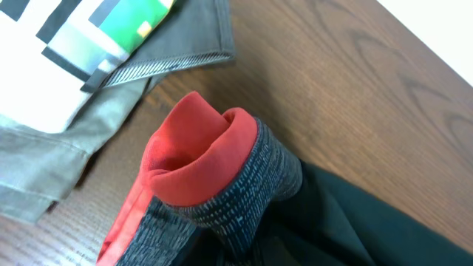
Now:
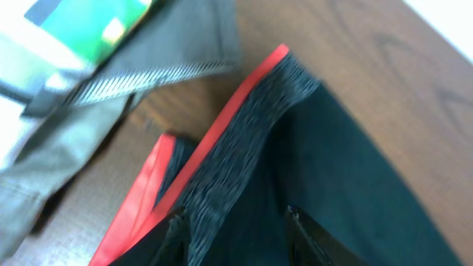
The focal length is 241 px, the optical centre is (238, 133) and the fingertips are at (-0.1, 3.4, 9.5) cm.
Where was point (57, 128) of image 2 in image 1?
[93, 104]
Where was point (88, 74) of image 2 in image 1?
[122, 61]
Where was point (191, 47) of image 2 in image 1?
[197, 42]
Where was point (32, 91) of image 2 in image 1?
[89, 72]
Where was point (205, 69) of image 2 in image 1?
[207, 59]
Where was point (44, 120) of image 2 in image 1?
[91, 95]
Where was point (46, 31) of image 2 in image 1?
[101, 30]
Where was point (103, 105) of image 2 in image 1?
[128, 87]
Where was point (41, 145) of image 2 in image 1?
[83, 117]
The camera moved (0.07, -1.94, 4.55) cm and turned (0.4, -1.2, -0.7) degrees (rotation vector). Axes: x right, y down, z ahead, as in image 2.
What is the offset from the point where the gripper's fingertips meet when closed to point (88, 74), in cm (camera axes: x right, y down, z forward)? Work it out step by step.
In image 1: (122, 61)
Lens distortion: small
Corrected for the turn = (122, 61) rotated by (-0.4, 1.2, 0.7) degrees = (129, 62)
Shift in x = 129 - 88 = 41 px
Pixels from centre = 129 - 238 = -109 px
Depth = (focal length * move right - pixels from centre * move ahead) / shift = (241 * 0.07 - (-109) * 4.55) / 41 = (16.87 - (-495.95)) / 41 = 512.82 / 41 = 12.5 cm
Right of the camera = (x - centre x) * depth / focal length = (88 - 238) * 12.5 / 241 = -7.8 cm
Down from the camera = (y - centre y) * depth / focal length = (74 - 133) * 12.5 / 241 = -3.1 cm
From the fingertips = (right, down, depth) - fingertips = (-7.8, -3.1, 12.5) - (-0.1, 3.4, 9.5) = (-7.7, -6.5, 3.0) cm
Is that point where the fingertips would close? no
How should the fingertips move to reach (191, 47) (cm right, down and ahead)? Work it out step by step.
In image 1: (197, 42)
Lens distortion: small
Corrected for the turn = (197, 42) rotated by (-0.4, 1.2, 0.7) degrees = (203, 44)
Shift in x = 203 - 191 = 12 px
Pixels from centre = 203 - 238 = -35 px
Depth = (focal length * move right - pixels from centre * move ahead) / shift = (241 * 0.07 - (-35) * 4.55) / 12 = (16.87 - (-159.25)) / 12 = 176.12 / 12 = 14.7 cm
Right of the camera = (x - centre x) * depth / focal length = (191 - 238) * 14.7 / 241 = -2.9 cm
Down from the camera = (y - centre y) * depth / focal length = (47 - 133) * 14.7 / 241 = -5.2 cm
From the fingertips = (right, down, depth) - fingertips = (-2.9, -5.2, 14.7) - (-0.1, 3.4, 9.5) = (-2.8, -8.6, 5.2) cm
Is that point where the fingertips would close? no
